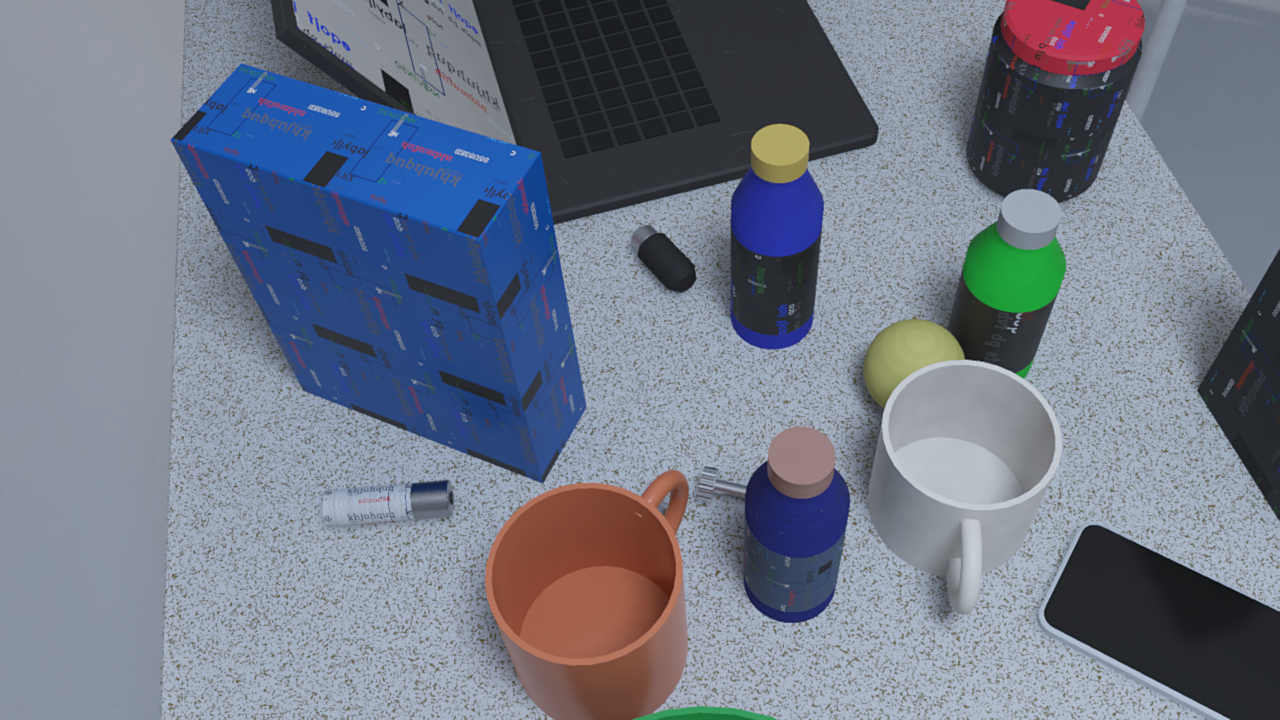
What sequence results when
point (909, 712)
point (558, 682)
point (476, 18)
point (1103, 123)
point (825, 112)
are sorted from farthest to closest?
point (476, 18)
point (825, 112)
point (1103, 123)
point (909, 712)
point (558, 682)

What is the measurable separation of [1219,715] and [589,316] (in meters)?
0.408

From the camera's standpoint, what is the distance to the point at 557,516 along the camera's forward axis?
59.0 cm

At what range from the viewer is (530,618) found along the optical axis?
24.78 inches

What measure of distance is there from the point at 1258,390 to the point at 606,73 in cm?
47.4

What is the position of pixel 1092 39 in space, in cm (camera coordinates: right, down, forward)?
(26.0, -18.4, 68.3)

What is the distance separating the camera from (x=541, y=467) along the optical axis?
66.8 cm

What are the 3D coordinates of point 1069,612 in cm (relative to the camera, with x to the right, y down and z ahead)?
(22.0, 12.9, 60.9)

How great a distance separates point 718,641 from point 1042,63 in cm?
37.7

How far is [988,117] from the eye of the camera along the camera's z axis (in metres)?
0.746

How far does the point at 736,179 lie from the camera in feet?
2.637

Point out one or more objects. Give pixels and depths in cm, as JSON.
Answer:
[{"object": "plug", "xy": [664, 259], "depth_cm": 74.2}, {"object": "bottle", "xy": [1010, 283], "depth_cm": 62.3}]

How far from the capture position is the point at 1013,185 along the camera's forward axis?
763 millimetres

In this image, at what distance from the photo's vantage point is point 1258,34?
1.840 metres

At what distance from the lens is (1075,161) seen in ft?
2.426

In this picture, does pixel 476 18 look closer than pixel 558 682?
No

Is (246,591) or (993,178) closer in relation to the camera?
(246,591)

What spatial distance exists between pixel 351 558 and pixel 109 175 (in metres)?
1.383
